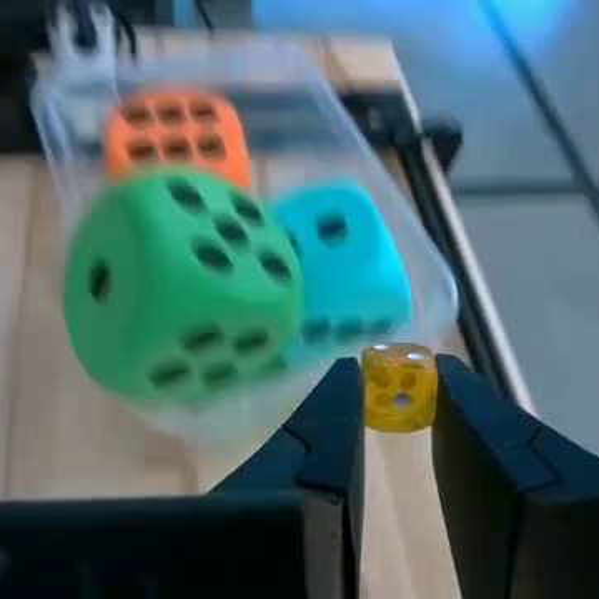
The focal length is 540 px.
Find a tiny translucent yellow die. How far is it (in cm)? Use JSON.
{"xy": [400, 363], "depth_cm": 9.6}
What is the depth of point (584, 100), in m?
2.170
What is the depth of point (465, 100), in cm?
202.3
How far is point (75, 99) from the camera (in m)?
0.335
